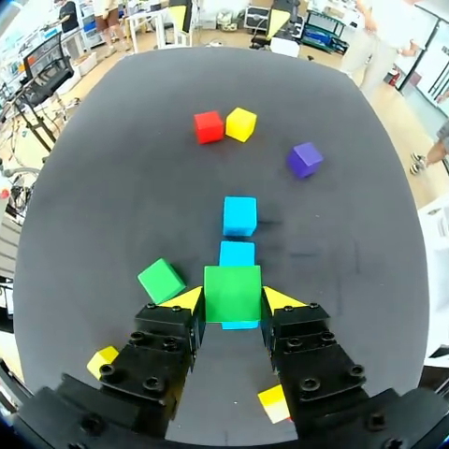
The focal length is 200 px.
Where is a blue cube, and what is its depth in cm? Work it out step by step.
Position in the image: (238, 210)
Endpoints: (224, 216), (256, 216)
Size in pixels = 256 - 224 = 32 px
Real size ≈ 3.0 cm
Distance = focal length * real size / size in pixels = 200 * 3.0 / 32 = 18.8 cm
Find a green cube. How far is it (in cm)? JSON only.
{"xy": [232, 287], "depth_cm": 9.7}
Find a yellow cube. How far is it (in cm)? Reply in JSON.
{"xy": [240, 122], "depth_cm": 22.9}
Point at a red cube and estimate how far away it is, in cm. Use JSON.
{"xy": [208, 122], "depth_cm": 22.4}
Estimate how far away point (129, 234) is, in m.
0.192
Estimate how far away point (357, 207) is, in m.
0.235
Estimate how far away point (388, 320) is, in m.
0.179
